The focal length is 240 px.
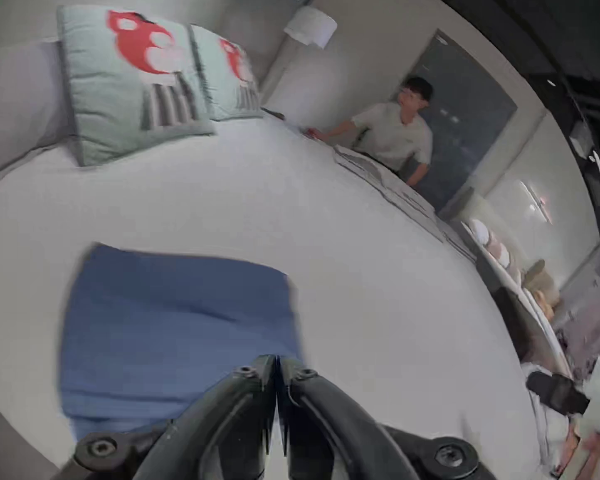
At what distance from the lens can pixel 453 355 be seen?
390 millimetres

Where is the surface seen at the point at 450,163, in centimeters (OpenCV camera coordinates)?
(195.0, -100.7, 258.4)

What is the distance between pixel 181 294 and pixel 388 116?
1.616m

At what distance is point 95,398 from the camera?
0.101 meters

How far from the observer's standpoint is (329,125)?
2.595 m

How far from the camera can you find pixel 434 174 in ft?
8.863

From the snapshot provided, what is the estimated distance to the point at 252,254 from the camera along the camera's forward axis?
33.0 cm

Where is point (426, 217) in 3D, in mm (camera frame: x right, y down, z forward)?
(657, -127, 1123)

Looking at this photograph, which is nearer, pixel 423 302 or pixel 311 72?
pixel 423 302

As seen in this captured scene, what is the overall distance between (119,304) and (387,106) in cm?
170.4

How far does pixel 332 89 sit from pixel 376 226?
2.391m

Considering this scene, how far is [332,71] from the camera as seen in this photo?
7.326 ft

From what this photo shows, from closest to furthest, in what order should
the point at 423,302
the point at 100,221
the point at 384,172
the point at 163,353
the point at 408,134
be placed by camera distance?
the point at 163,353 → the point at 100,221 → the point at 423,302 → the point at 384,172 → the point at 408,134

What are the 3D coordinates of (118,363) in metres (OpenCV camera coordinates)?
(-0.149, 0.100, 0.138)

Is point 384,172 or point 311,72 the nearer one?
point 384,172

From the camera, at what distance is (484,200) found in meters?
2.515

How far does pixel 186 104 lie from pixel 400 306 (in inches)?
24.95

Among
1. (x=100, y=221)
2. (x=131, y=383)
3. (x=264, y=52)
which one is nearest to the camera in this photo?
(x=131, y=383)

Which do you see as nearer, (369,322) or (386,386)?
(386,386)

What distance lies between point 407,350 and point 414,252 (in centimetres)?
40.6

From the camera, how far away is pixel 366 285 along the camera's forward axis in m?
0.411

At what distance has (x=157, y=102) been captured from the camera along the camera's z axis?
1.233 ft

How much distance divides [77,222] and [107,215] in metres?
0.045
